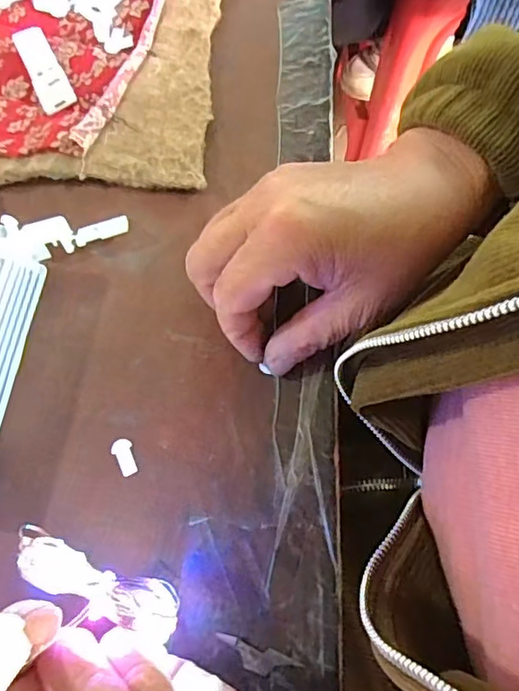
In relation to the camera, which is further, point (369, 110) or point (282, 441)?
point (369, 110)

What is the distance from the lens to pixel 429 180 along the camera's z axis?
22.3 cm

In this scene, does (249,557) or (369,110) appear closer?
(249,557)

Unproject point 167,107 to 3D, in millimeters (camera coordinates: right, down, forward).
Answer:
(-52, -135, 315)

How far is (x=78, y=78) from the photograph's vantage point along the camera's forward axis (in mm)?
325

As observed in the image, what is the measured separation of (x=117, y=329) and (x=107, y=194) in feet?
0.264

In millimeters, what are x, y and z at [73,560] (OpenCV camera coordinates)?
(-68, 78, 202)

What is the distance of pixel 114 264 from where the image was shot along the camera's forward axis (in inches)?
11.67

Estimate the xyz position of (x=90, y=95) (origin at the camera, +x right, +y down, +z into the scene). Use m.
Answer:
(-0.097, -0.144, 0.320)

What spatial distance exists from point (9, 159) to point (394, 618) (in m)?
0.292

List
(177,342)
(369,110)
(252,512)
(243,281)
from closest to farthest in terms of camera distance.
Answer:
(243,281) < (252,512) < (177,342) < (369,110)

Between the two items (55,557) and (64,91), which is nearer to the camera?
(55,557)

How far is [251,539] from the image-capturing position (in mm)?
246

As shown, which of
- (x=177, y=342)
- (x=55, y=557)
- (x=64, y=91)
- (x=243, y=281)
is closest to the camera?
(x=55, y=557)

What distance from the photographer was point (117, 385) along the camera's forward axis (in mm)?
273

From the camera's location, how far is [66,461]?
0.858 ft

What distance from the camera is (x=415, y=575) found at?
21.8 cm

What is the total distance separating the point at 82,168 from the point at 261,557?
0.220m

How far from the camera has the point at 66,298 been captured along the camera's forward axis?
29.0cm

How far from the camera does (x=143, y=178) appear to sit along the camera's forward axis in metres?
0.302

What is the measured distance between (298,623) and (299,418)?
88mm

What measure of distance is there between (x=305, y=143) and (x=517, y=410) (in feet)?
0.678

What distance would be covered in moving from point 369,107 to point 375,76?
5.3 cm
